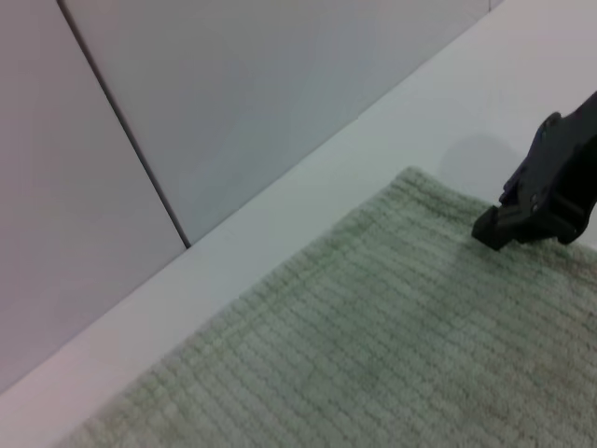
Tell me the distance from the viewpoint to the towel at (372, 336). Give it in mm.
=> Depth: 341 millimeters.
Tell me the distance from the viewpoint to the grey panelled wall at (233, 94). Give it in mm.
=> Depth: 399 millimeters.
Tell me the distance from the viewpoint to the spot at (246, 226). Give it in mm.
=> Depth: 438 millimeters.
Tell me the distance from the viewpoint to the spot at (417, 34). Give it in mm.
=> Depth: 510 millimeters.
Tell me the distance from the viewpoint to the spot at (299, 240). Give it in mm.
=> Depth: 412 millimeters.
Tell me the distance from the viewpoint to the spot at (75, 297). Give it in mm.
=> Depth: 385 millimeters.
